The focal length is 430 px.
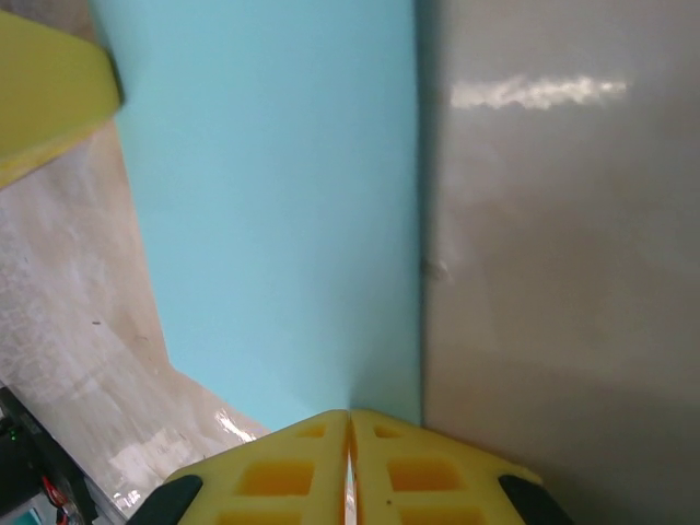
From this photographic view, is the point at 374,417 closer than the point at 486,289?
No

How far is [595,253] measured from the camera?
5.1 centimetres

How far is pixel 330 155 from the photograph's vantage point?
0.07 m

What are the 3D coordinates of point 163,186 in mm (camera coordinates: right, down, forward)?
(-46, -20, 105)

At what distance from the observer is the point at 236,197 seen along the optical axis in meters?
0.09

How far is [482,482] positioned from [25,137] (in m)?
0.10

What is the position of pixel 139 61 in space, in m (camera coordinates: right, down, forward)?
(-0.046, -0.045, 0.094)

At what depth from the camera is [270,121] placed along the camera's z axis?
0.08 meters

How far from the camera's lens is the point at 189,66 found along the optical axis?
82 mm

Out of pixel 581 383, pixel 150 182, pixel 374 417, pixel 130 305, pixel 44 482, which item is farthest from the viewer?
pixel 44 482

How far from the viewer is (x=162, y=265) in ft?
0.40

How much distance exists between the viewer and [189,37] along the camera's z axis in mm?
80

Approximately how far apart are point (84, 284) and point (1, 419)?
302 millimetres

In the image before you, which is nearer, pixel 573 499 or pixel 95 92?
pixel 573 499

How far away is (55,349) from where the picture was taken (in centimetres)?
24.0

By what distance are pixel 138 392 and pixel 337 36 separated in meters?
0.16

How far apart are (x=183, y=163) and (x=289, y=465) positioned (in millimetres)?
68
